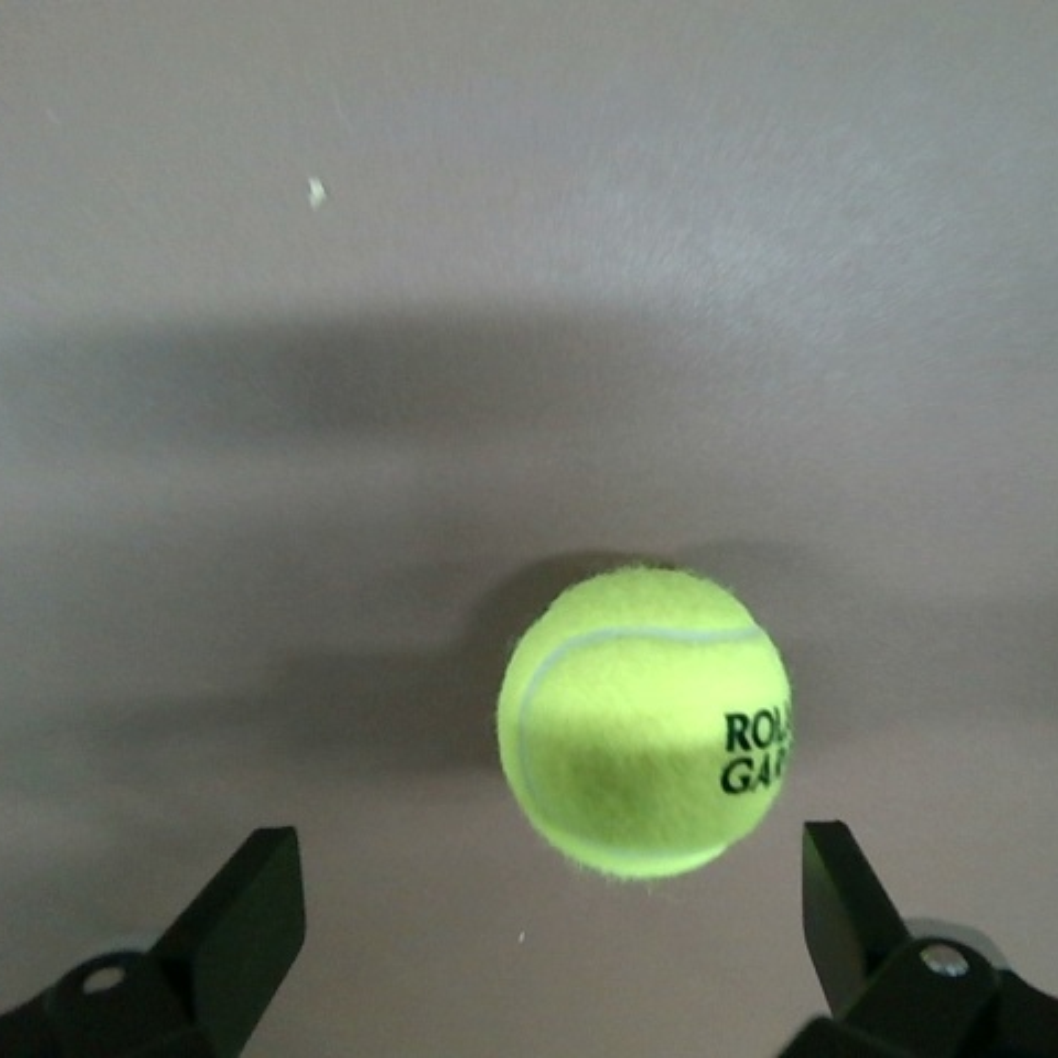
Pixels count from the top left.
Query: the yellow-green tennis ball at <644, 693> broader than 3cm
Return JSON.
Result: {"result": true}
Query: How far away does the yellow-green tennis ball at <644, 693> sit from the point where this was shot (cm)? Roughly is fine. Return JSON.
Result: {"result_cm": 17}
